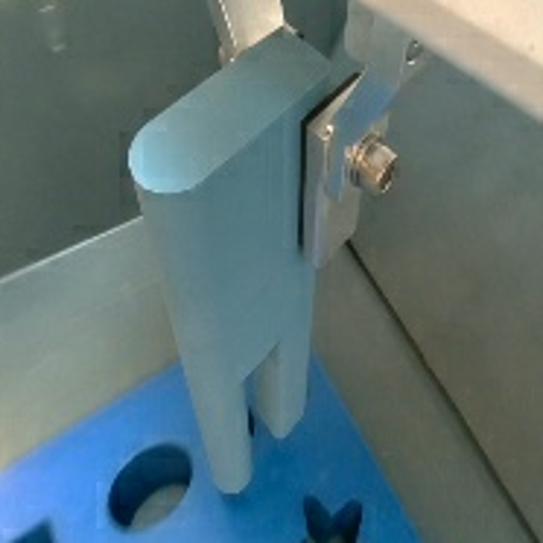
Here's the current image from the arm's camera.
how far apart the spot at [354, 348] and the spot at [486, 410]
[cm] Format: JSON

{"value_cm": 9.4}

Please tell me the depth of the spot at [83, 162] as seen from the camera. [cm] Format: JSON

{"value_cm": 35.3}

How far is the spot at [459, 386] from the spot at [83, 162]? [cm] Format: JSON

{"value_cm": 30.5}

What is the depth value of the spot at [494, 141]? [cm] Format: JSON

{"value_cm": 31.7}

Estimate depth: the spot at [486, 410]. [cm] Format: JSON

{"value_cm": 30.0}

What's the as-the-crow-flies distance from the spot at [54, 4] to the spot at [10, 316]? [cm] Format: JSON

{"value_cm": 17.0}

Could you estimate how far the spot at [459, 386] is from the camera? [cm] Format: JSON

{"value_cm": 31.3}

How far back from the lens is the spot at [10, 316]? [cm] Format: JSON

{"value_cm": 33.9}

